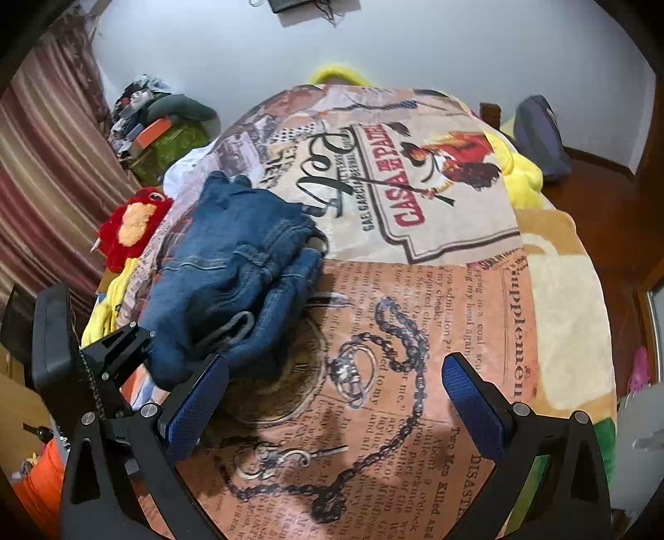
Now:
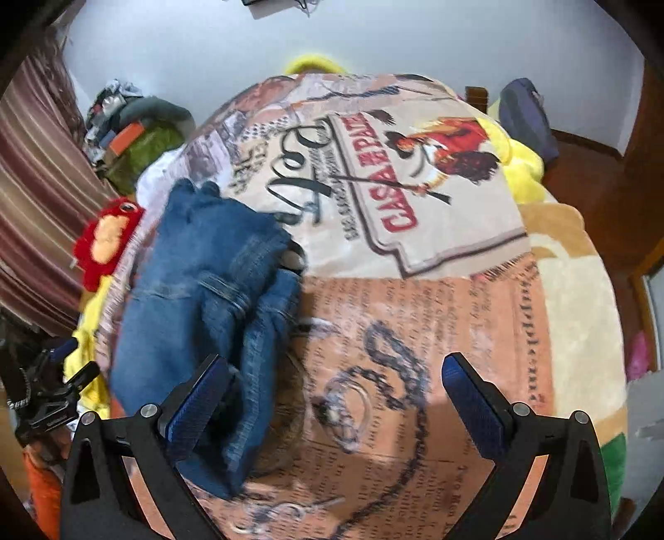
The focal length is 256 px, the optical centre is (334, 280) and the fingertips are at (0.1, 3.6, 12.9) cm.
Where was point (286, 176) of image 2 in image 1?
[314, 176]
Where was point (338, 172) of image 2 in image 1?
[358, 175]
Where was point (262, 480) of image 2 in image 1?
[274, 429]
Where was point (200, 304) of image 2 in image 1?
[235, 271]
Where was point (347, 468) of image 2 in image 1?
[352, 421]
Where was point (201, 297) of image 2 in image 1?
[236, 267]
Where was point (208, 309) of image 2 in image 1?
[243, 272]
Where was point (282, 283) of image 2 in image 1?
[306, 257]
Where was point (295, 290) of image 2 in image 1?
[316, 263]
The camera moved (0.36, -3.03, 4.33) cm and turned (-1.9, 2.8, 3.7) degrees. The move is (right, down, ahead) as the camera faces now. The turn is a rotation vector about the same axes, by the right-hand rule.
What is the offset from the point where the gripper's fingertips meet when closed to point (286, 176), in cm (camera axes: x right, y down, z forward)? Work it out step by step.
Same point in image 1: (314, 176)
Lens distortion: small
Corrected for the turn = (314, 176) rotated by (1.9, -2.8, -3.7) degrees = (294, 167)
Shift in y = 167 − 176 = -9 px, too small to triangulate
Depth by eye ≈ 30.3 cm
Right of the camera ≈ -6.1 cm
Down from the camera ≈ -13.1 cm
From the fingertips = (right, down, depth) − fingertips = (-6.1, -13.1, 30.3) − (0.1, 3.6, 12.9) = (-6.2, -16.7, 17.4) cm
Between the fingers? no
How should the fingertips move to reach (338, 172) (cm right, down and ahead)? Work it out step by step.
Same point in image 1: (358, 175)
Lens distortion: small
Corrected for the turn = (358, 175) rotated by (1.9, -2.8, -3.7) degrees = (339, 164)
Shift in y = 164 − 172 = -8 px, too small to triangulate
Depth by eye ≈ 29.2 cm
Right of the camera ≈ 0.4 cm
Down from the camera ≈ -13.1 cm
From the fingertips = (right, down, depth) − fingertips = (0.4, -13.1, 29.2) − (0.1, 3.6, 12.9) = (0.3, -16.7, 16.3) cm
Between the fingers? no
